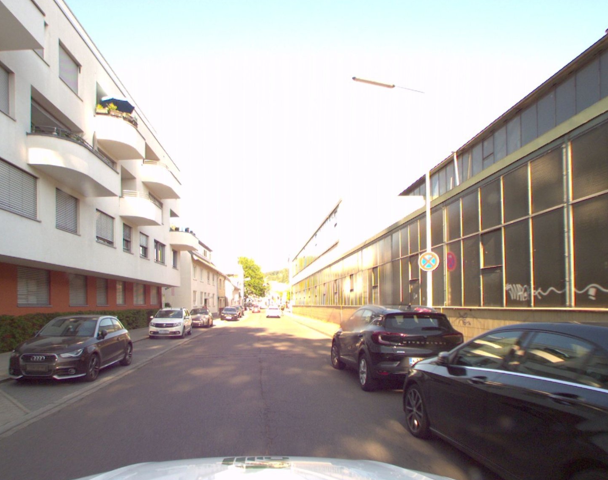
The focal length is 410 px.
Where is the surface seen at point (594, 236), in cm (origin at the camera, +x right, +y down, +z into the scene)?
(490, 2, 791)

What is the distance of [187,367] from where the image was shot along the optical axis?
9841 mm

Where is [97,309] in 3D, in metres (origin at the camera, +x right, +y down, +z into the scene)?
(-11.36, 3.68, 20.90)

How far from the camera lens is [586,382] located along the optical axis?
8.79 ft

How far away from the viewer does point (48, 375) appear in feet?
23.9

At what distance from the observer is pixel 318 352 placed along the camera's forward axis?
13.2 metres

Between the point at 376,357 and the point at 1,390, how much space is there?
7.02m

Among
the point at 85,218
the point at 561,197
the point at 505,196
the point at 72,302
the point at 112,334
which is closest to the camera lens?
the point at 561,197

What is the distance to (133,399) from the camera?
633cm

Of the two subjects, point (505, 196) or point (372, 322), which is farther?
point (505, 196)

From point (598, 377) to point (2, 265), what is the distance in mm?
16611

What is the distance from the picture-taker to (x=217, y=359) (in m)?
11.3

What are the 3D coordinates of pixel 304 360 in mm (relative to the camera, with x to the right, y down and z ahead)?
(-33, 3340, 11278)

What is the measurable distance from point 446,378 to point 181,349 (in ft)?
39.3

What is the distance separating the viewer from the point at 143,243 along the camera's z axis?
83.0 ft

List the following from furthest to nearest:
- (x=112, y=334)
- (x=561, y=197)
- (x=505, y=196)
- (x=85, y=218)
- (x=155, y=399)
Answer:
(x=85, y=218) → (x=505, y=196) → (x=112, y=334) → (x=561, y=197) → (x=155, y=399)

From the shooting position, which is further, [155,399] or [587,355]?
[155,399]

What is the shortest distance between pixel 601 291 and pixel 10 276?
17.0 metres

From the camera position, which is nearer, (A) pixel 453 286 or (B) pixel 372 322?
(B) pixel 372 322

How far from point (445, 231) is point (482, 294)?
2819 mm

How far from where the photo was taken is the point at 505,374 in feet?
10.8

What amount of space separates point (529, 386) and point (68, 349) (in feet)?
26.3

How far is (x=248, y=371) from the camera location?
29.5 ft
